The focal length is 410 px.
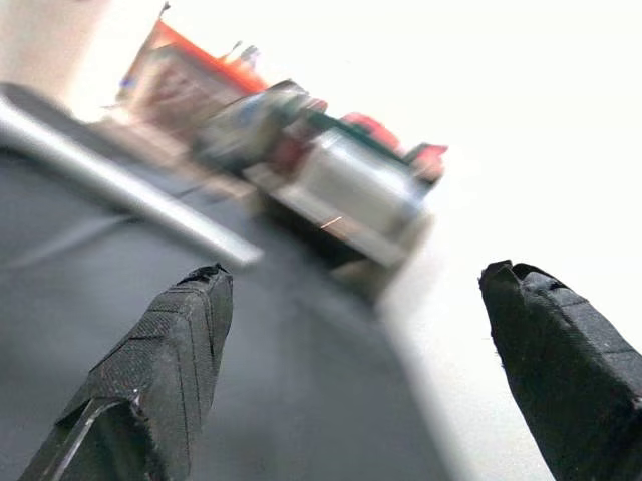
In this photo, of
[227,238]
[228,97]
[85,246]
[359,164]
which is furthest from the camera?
[228,97]

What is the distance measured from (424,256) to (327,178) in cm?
24.0

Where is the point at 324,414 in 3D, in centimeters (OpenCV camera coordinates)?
(0.1, 16.0, 36.1)

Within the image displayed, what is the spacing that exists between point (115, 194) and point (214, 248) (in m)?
0.137

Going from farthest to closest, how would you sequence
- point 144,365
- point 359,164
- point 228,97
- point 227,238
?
point 228,97, point 359,164, point 227,238, point 144,365

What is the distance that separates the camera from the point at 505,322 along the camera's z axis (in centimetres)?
9.3

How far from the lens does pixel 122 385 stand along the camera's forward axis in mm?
60

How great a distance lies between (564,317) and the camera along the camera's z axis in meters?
0.075

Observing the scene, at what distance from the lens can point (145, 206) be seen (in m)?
0.509

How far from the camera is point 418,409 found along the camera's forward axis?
0.482m

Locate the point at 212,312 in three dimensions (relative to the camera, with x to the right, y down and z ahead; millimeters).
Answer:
(-24, 17, 88)

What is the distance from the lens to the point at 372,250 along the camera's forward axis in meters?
0.807

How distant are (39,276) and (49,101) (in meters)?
0.567

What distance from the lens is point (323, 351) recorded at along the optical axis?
1.558 ft

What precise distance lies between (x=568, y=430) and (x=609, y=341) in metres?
0.018

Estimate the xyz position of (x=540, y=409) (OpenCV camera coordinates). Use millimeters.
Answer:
(43, 34, 79)

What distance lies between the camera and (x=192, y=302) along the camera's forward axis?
0.080 metres

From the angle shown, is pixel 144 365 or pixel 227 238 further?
pixel 227 238

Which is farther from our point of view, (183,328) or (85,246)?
(85,246)

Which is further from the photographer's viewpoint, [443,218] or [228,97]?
[228,97]

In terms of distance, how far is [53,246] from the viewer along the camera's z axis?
34.6 cm

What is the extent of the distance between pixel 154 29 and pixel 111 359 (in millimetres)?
1268

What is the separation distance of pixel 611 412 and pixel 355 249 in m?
0.773
